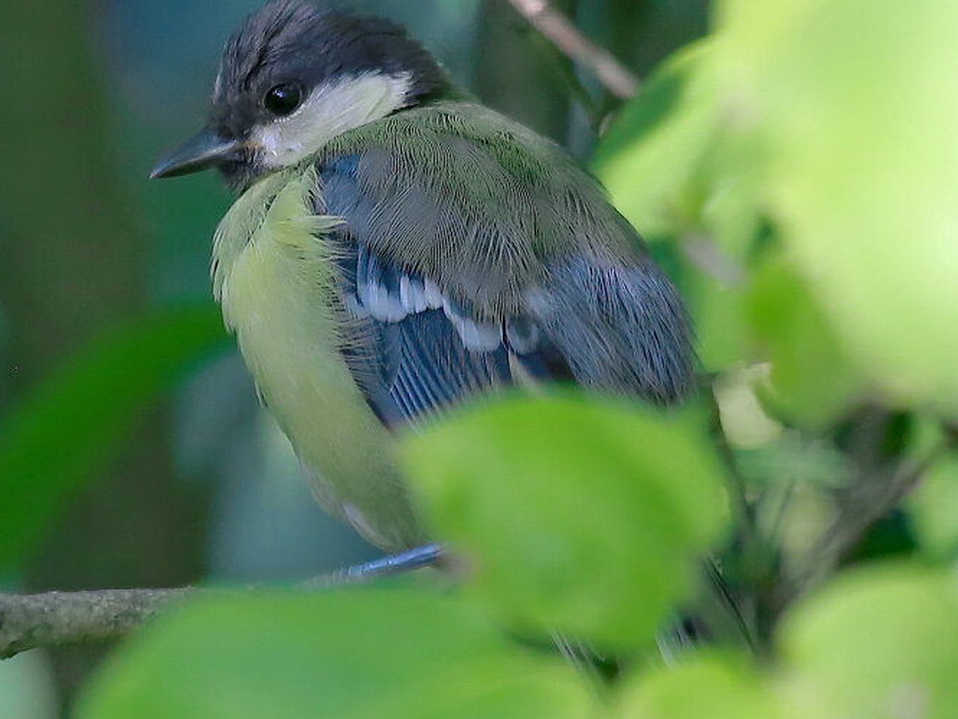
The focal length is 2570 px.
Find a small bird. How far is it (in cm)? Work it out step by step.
Location: (406, 252)
Edge pixels: (221, 62), (644, 399)
Span in pixels = √((644 - 221)² + (399 - 62)²) = 541 px
Actual span ≈ 8.0 cm
Depth = focal length · actual span / span in pixels = 2570 · 8.0 / 541 = 38.0 cm
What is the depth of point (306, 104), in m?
0.442
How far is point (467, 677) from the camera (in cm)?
20.0
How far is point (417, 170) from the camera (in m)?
0.379
